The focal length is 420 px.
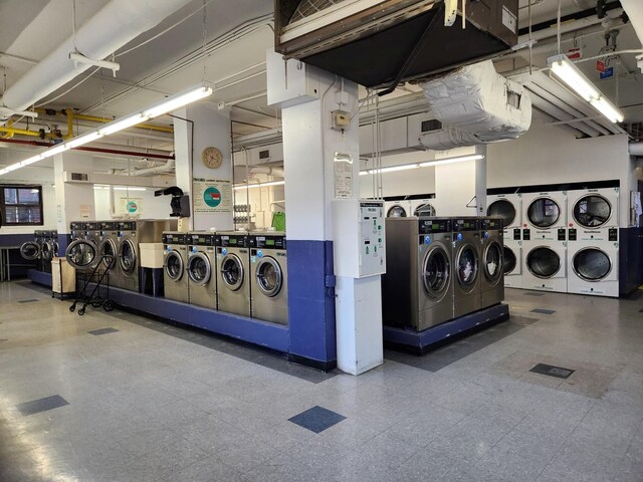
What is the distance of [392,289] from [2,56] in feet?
19.5

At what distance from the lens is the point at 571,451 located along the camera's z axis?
8.69 feet

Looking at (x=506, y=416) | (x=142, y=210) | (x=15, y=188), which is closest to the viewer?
(x=506, y=416)

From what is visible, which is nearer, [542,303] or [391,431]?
[391,431]

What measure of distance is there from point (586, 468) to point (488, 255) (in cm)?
396

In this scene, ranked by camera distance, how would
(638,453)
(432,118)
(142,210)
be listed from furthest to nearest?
(142,210), (432,118), (638,453)

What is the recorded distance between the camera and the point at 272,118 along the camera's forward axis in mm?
9141

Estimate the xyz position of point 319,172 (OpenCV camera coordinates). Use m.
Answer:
(-0.01, -0.66, 4.03)

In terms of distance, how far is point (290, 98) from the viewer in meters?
4.05

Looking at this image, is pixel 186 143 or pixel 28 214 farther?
pixel 28 214

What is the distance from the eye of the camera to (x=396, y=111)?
6.35 meters

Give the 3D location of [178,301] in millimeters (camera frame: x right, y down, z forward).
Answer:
(-2130, 904, 6273)

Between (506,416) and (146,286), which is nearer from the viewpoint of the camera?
(506,416)

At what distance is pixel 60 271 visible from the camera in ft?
28.0

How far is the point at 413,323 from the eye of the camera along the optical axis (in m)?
4.79

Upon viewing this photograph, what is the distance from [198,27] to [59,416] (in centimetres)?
425

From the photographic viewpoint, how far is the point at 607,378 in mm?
3879

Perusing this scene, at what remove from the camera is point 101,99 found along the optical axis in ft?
24.0

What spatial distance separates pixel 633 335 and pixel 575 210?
361cm

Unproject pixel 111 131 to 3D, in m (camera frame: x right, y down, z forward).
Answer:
(-2.81, -1.47, 5.63)

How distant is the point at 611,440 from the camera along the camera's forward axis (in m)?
2.78

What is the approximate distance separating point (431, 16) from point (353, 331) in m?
2.70

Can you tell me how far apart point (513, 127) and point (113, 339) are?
5.63 meters
